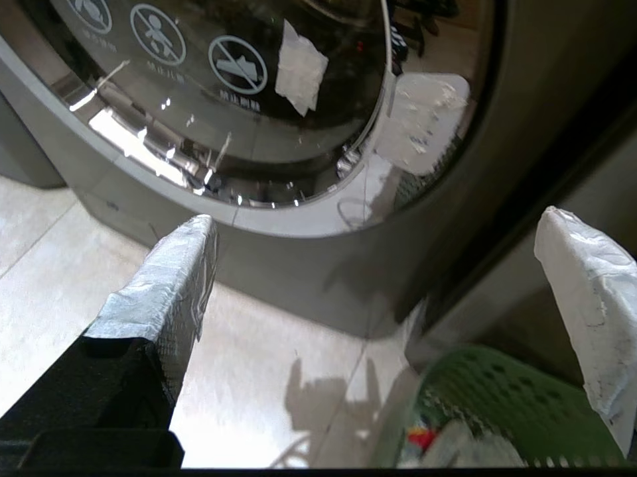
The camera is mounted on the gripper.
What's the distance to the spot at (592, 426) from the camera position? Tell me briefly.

0.544 metres or so.

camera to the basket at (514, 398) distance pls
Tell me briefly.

It's roughly 0.613 metres from the lens.

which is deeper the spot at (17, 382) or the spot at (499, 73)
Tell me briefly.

The more distant is the spot at (17, 382).

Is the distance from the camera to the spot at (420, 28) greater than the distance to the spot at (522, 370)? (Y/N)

N.

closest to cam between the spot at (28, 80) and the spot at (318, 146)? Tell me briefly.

I'd say the spot at (318, 146).

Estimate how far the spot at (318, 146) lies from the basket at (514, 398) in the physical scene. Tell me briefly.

Around 0.471 metres, point to point.

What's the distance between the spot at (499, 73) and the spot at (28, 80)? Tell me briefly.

Roughly 0.548 metres.

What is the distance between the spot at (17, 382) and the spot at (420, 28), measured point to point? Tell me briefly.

They're about 0.861 metres apart.

